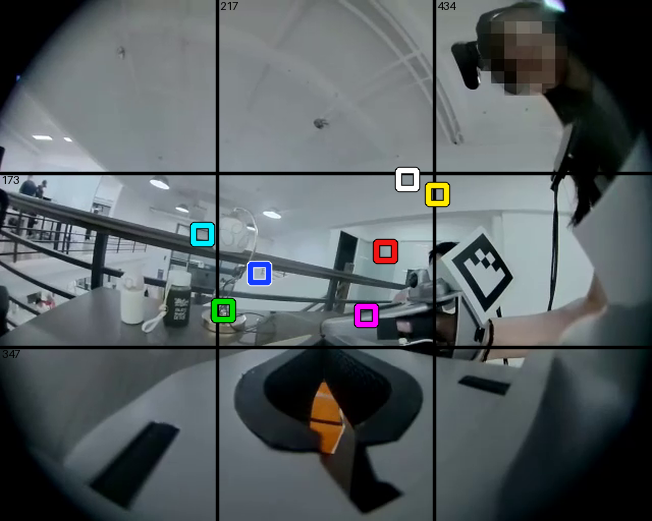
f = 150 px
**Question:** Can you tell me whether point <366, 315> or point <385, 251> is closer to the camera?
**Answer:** point <366, 315>

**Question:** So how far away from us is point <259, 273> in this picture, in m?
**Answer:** 5.08 m

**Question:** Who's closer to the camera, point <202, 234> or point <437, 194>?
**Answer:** point <437, 194>

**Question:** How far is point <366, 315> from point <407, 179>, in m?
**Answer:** 3.01 m

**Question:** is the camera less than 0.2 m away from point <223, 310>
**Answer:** no

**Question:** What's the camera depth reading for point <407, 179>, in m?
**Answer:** 2.33 m

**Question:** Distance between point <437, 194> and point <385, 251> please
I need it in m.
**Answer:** 2.72 m

